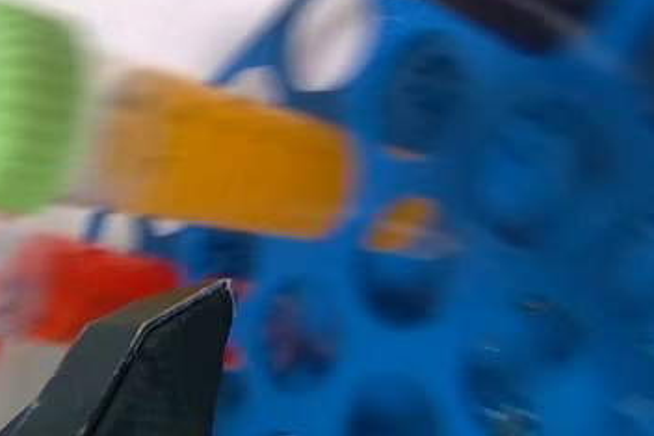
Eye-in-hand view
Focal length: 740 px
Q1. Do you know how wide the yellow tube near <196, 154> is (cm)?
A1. Approx. 2.4 centimetres

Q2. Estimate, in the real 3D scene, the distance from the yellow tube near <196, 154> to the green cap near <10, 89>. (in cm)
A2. Approx. 3.2 centimetres

